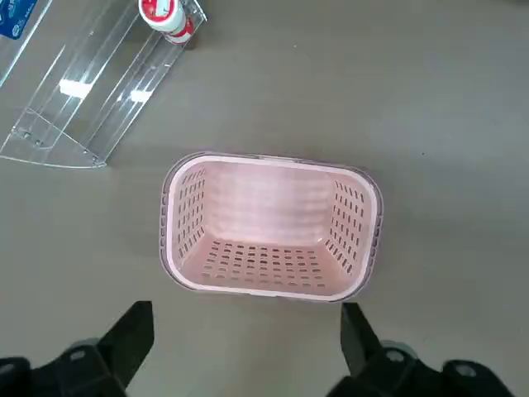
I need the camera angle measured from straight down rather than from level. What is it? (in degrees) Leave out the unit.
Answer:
12
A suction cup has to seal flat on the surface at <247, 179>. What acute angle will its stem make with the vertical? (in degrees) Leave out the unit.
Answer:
2
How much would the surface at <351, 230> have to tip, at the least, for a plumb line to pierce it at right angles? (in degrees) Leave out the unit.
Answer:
85
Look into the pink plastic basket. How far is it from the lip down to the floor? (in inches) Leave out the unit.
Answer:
6.7
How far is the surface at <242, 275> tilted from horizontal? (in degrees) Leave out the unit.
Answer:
87
